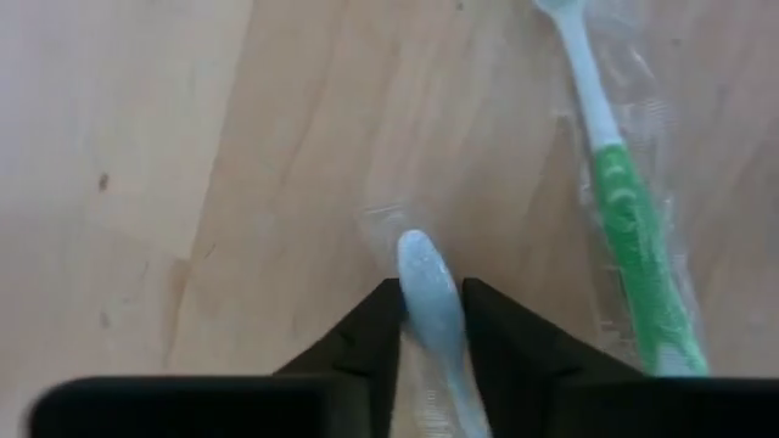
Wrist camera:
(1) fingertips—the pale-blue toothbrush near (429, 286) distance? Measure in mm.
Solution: 14mm away.
